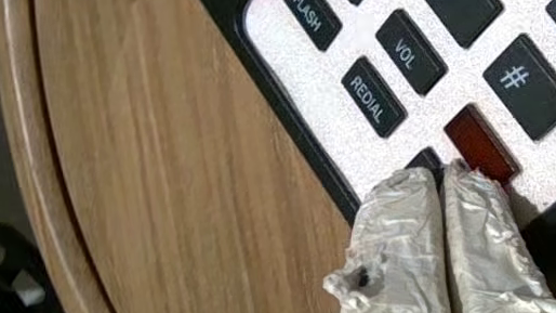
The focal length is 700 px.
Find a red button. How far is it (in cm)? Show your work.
Position in the image: (467, 129)
Edges: (456, 115), (505, 183)
Apparent span = sqrt((505 - 456)**2 + (183 - 115)**2) = 84 px
Physical span ~ 1.5 cm
Distance from the camera = focal length * physical span / apparent span = 700 * 1.5 / 84 = 12.5 cm
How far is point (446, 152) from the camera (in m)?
0.13
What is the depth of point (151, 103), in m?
0.23
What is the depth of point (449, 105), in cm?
12.5
